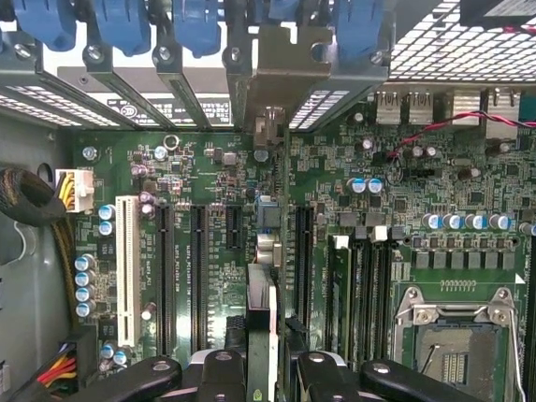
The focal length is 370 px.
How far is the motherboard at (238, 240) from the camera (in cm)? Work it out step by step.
True size: about 27.5 cm
Edges: (76, 225), (532, 268)
Apparent size = sqrt((532 - 76)^2 + (268 - 225)^2) = 458 px
Distance = focal length * true size / apparent size = 370 * 27.5 / 458 = 22.2 cm
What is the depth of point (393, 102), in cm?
19.7
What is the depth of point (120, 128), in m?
0.211
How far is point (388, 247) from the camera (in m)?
0.215
